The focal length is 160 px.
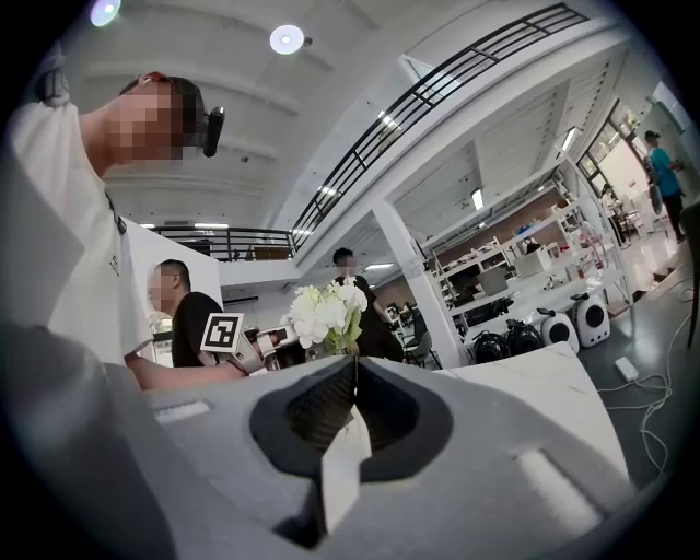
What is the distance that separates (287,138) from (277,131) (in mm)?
371

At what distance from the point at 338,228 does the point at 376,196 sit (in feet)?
2.768

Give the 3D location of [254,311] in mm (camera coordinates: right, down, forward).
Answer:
(-2487, 866, 3793)

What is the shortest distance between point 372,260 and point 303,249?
2390mm

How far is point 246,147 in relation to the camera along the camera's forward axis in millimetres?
3357

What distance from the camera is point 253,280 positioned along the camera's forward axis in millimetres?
2828

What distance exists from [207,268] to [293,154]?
13.376 feet

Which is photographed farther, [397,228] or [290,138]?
[290,138]

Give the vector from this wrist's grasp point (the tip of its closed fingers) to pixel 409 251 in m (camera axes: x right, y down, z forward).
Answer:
(0.672, -0.357, 1.751)

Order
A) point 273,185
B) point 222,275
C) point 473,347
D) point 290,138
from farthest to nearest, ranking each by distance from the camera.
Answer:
point 273,185, point 290,138, point 222,275, point 473,347

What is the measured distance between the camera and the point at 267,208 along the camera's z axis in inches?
202.34

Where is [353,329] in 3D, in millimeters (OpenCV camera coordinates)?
(2, 84, 256)

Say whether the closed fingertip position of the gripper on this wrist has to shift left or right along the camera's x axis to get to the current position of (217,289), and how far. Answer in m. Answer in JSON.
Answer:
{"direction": "left", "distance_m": 1.253}

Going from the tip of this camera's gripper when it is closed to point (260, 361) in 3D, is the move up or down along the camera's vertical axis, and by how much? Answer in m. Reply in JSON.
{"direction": "down", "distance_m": 0.072}

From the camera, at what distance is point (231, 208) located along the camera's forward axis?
4.972 metres

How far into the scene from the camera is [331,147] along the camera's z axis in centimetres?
445.3

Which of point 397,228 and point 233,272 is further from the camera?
point 233,272

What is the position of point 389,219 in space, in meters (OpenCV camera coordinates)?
(0.470, -0.726, 1.987)

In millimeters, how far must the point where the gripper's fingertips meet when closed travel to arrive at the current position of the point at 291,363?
214

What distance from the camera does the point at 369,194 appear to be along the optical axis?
7.107 feet

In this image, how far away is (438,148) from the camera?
145.7cm

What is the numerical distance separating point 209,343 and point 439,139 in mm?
2385

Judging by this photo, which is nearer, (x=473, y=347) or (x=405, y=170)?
(x=473, y=347)

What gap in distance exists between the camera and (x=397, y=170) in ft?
6.013

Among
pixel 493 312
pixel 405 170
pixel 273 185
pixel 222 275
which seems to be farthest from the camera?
pixel 273 185

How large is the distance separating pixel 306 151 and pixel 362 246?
280.2 cm

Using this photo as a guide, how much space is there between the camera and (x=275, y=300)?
14.008 ft
